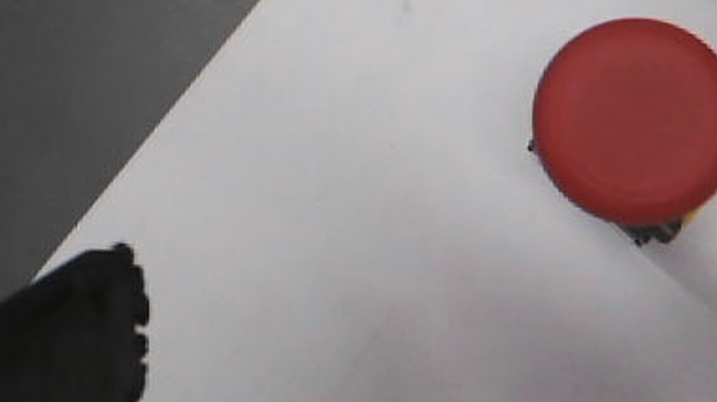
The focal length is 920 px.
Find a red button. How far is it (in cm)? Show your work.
Pixel: (638, 106)
Edges: (636, 19), (636, 225)
Apparent span = 225 - 19 = 206 px
Real span ≈ 3.8 cm
Distance from the camera = focal length * real span / apparent span = 920 * 3.8 / 206 = 17.0 cm
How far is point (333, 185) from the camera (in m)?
0.25
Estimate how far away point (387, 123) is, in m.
0.25
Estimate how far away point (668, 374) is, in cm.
23.0
